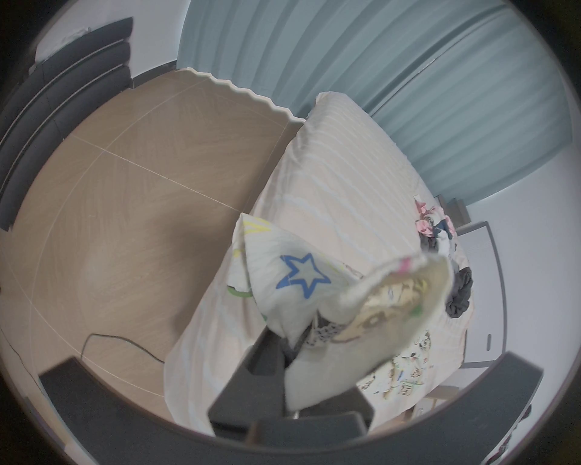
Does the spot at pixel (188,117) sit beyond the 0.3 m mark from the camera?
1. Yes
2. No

1. Yes

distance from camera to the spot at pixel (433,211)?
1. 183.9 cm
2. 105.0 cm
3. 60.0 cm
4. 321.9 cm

3. 60.0 cm

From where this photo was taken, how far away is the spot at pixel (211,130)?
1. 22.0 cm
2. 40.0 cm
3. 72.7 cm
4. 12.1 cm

3. 72.7 cm

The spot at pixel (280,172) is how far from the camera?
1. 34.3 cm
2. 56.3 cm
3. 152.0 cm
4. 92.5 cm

1. 34.3 cm

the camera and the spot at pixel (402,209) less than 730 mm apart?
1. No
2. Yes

2. Yes

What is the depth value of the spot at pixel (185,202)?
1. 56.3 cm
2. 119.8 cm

1. 56.3 cm

